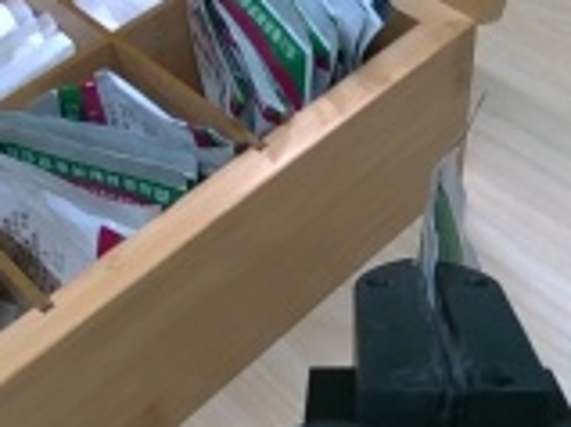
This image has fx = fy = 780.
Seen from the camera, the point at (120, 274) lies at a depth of 0.195 m.
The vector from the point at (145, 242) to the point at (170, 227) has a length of 0.007 m.
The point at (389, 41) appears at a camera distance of 0.253 m.
